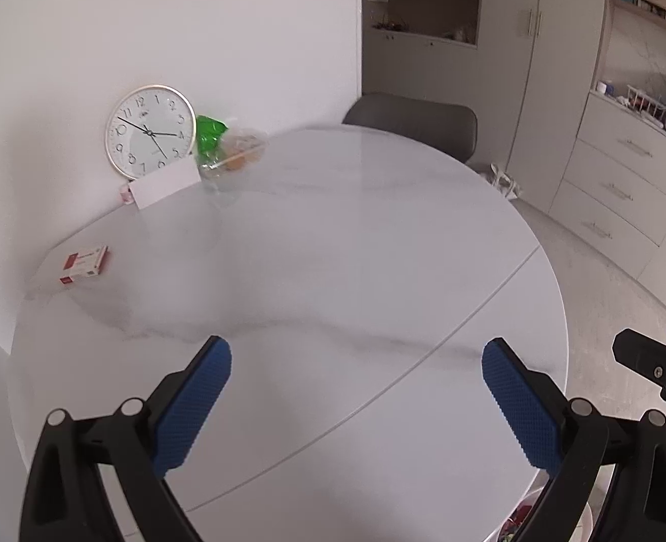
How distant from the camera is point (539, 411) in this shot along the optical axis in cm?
6.7

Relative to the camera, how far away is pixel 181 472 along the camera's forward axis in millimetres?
306

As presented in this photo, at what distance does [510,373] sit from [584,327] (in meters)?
1.628

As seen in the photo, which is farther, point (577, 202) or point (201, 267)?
point (577, 202)

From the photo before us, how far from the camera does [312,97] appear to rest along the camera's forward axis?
36.26 inches

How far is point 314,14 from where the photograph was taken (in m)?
0.715

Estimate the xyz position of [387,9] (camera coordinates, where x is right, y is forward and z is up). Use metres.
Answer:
(0.427, 1.983, 2.263)

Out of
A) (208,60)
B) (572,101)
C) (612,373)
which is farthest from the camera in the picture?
(572,101)

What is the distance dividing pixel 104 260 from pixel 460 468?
0.777 meters

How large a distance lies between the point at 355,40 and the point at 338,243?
78.9cm

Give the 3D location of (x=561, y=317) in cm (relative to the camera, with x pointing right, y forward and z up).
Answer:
(38.5, 42.4, -8.3)

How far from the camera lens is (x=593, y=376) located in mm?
994

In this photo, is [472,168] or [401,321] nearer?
[401,321]

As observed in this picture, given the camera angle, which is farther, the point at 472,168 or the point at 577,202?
the point at 472,168

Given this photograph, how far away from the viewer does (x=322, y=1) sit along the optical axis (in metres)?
0.693

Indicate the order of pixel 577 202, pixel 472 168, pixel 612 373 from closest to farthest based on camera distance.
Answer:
pixel 612 373
pixel 577 202
pixel 472 168

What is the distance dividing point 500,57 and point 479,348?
6.219 ft

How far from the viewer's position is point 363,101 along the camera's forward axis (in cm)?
101.4

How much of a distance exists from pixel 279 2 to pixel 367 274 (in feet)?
2.609

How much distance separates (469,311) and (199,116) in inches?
31.57

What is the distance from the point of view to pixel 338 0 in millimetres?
714

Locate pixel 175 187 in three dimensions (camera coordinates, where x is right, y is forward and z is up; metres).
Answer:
(-0.417, 0.730, 0.215)

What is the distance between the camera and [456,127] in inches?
34.15
